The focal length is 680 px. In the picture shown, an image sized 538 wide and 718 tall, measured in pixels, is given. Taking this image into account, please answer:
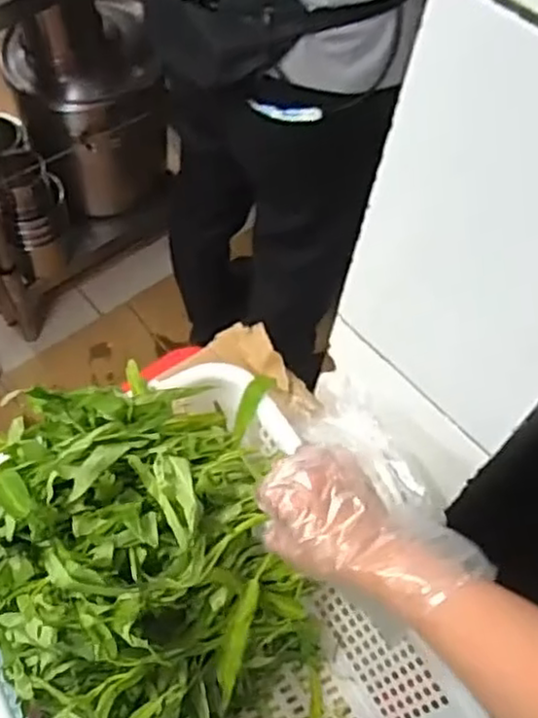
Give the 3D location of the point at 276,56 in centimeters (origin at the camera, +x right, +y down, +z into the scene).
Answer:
(0.0, -35.4, 93.4)

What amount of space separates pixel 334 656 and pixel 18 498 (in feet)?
1.11

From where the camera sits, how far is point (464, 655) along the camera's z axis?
1.288ft

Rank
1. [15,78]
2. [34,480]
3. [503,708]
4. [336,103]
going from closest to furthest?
1. [503,708]
2. [34,480]
3. [336,103]
4. [15,78]

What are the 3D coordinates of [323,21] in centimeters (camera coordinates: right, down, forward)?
(5.3, -37.6, 90.6)

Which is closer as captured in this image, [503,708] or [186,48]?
[503,708]

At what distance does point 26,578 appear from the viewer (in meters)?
0.51

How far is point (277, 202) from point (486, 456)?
648mm

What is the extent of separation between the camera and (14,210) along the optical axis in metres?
1.45

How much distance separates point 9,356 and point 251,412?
3.781ft

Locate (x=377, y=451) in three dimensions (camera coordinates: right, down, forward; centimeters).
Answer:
(10.1, 9.4, 67.2)

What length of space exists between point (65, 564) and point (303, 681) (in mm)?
276

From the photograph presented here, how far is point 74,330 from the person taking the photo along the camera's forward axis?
1680 mm

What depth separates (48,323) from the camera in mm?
1652

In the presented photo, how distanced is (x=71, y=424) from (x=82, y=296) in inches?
45.86

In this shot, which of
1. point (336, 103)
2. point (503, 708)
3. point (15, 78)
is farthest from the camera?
point (15, 78)

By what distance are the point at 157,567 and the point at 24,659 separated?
0.13 meters

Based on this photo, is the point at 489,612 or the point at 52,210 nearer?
the point at 489,612

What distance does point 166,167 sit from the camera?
1719 millimetres

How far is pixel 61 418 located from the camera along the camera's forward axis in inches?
22.53

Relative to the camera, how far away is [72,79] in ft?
4.89

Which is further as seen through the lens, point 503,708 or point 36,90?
point 36,90

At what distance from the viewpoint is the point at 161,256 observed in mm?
1748
